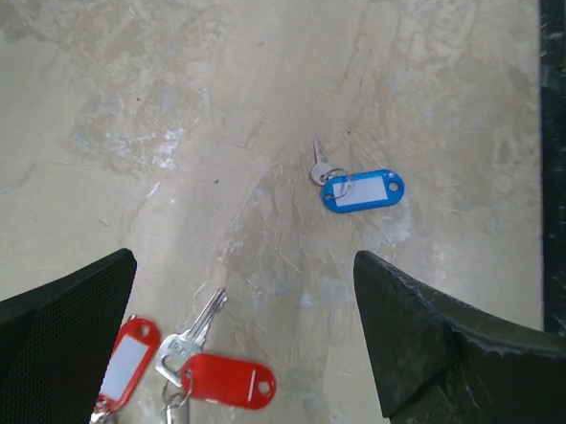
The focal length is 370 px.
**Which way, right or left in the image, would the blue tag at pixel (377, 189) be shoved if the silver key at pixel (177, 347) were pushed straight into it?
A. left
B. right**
B

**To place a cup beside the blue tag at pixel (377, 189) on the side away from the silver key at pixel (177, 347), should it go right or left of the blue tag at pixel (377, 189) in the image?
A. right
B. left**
A

